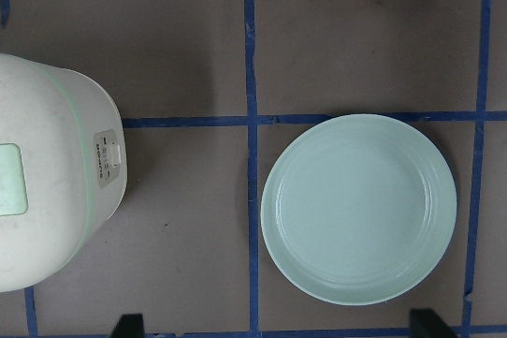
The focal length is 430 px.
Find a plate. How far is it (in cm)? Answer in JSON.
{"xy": [358, 205], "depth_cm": 45.7}
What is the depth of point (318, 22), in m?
0.435
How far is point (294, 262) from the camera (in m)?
0.461
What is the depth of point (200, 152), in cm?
45.3
